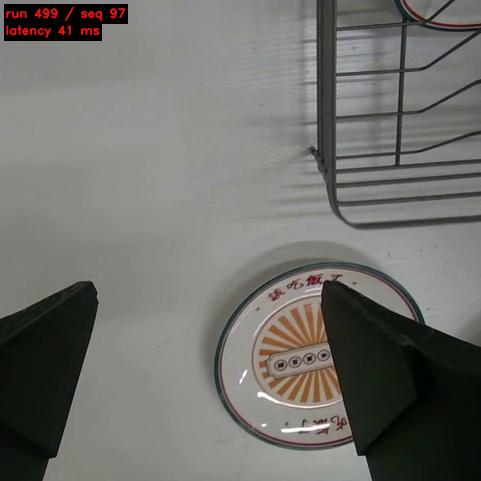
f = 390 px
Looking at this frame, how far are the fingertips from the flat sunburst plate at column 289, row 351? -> 24.9 centimetres
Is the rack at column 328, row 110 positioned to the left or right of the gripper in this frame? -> right
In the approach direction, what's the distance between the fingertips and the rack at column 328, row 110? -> 11.1 centimetres
